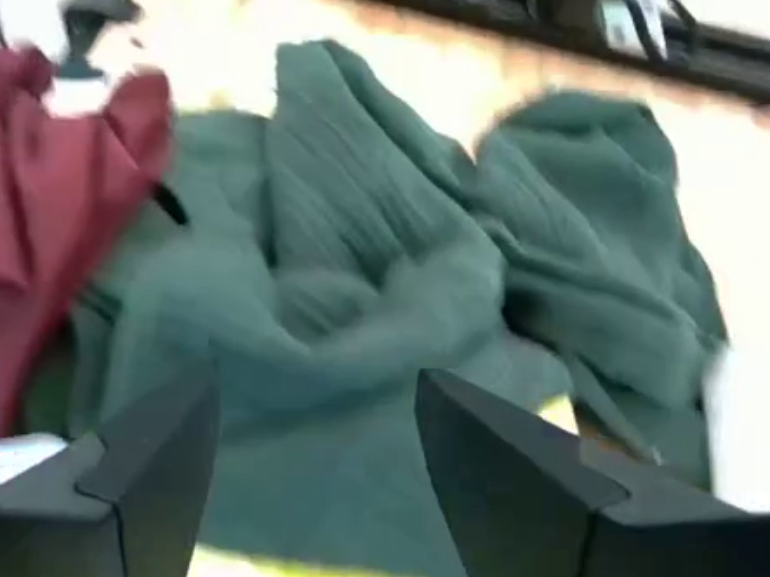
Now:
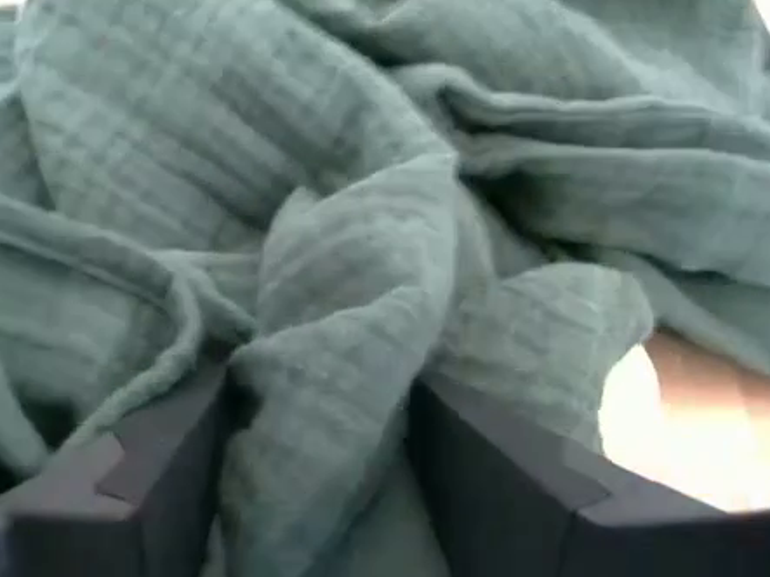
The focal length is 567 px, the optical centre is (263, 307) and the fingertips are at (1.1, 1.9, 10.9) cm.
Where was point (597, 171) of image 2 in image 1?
[569, 303]
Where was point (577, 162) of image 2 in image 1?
[560, 295]
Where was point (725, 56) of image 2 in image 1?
[656, 252]
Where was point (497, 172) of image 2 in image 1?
[515, 290]
